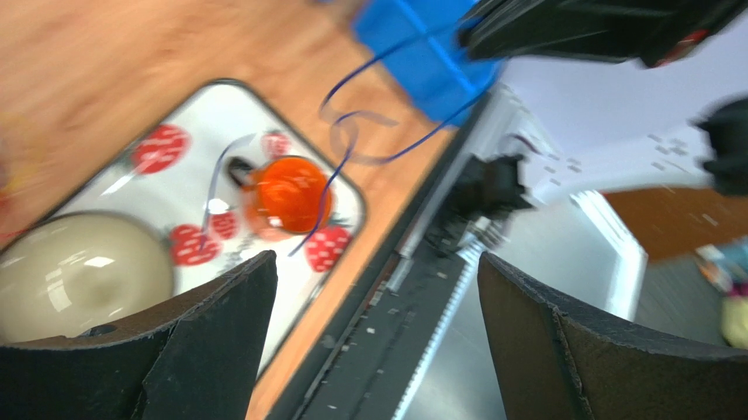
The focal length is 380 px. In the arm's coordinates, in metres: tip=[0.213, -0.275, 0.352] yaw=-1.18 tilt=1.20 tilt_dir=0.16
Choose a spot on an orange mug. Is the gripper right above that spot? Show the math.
Orange mug: at (281, 185)
Going straight down, the gripper lands at: (228, 295)
Offset right in the image ≈ 0.031 m
Offset up in the image ≈ 0.118 m
Image right, in the arm's axes = (cos(yaw), sin(yaw)) = (cos(-1.18), sin(-1.18)) = (0.381, -0.925)
Image up, in the arm's axes = (-sin(yaw), cos(yaw)) = (0.925, 0.381)
Move = offset right · image right + offset up · image up = 0.031 · (0.381, -0.925) + 0.118 · (0.925, 0.381) = (0.121, 0.016) m
New position = tip + move = (0.213, -0.275) + (0.121, 0.016) = (0.334, -0.259) m
Distance to move = √(0.121² + 0.016²) = 0.122 m
Lined up (within 0.02 m)? 0.122 ≥ 0.02, so no
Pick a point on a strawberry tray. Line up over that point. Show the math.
Strawberry tray: at (149, 187)
Going straight down, the gripper lands at: (228, 295)
Offset right in the image ≈ -0.097 m
Offset up in the image ≈ 0.112 m
Image right, in the arm's axes = (cos(yaw), sin(yaw)) = (cos(-1.18), sin(-1.18)) = (0.381, -0.925)
Image up, in the arm's axes = (-sin(yaw), cos(yaw)) = (0.925, 0.381)
Move = offset right · image right + offset up · image up = -0.097 · (0.381, -0.925) + 0.112 · (0.925, 0.381) = (0.067, 0.132) m
New position = tip + move = (0.213, -0.275) + (0.067, 0.132) = (0.280, -0.143) m
Distance to move = √(0.067² + 0.132²) = 0.148 m
Lined up before moving (within 0.02 m)? 0.148 ≥ 0.02, so no
